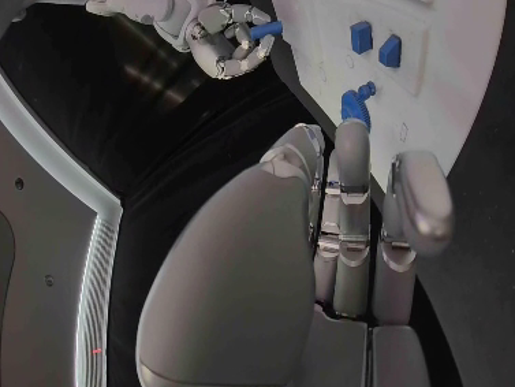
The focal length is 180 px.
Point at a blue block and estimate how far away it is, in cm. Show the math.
Location: (361, 33)
Edge pixels: (362, 22), (362, 54)
Size in the image = 54 - 22 = 32 px
Actual size ≈ 2.4 cm
Distance = focal length * actual size / size in the image = 180 * 2.4 / 32 = 13.5 cm
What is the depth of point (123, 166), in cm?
111.8
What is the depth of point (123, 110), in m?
0.877
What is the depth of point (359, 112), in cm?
21.0
